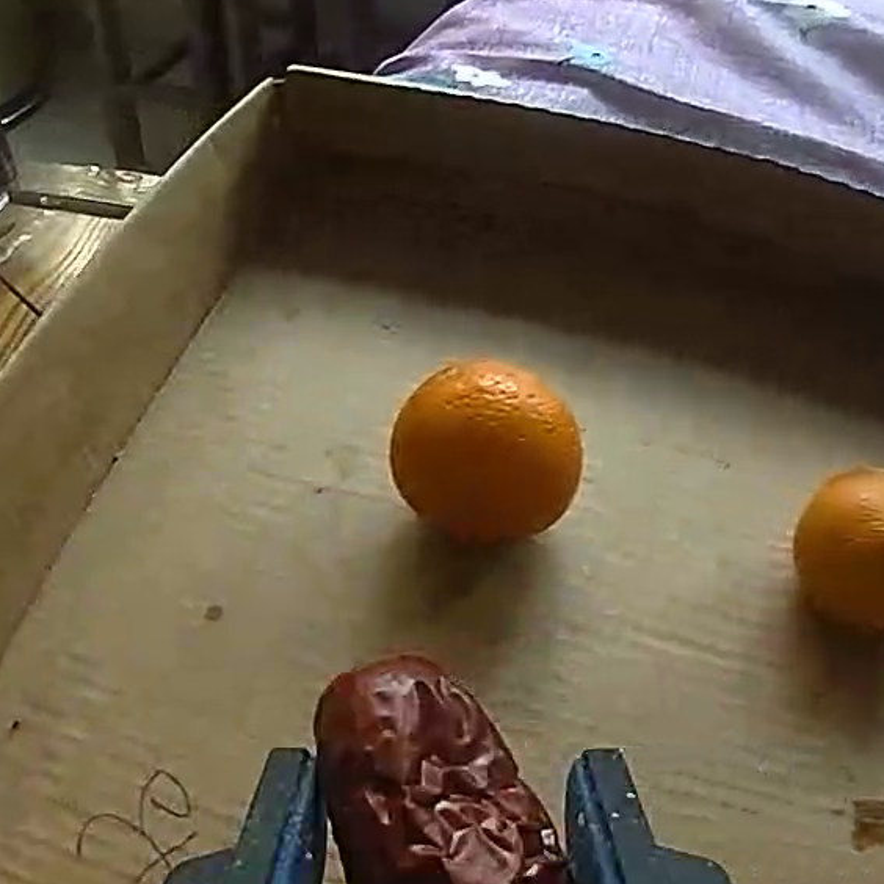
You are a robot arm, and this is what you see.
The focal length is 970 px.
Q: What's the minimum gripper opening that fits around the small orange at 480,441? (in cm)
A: about 3.5 cm
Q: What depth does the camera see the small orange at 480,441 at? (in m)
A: about 0.170 m
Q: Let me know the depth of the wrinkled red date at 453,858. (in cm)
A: about 10.3 cm
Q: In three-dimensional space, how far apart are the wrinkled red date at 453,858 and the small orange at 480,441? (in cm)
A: about 8.5 cm
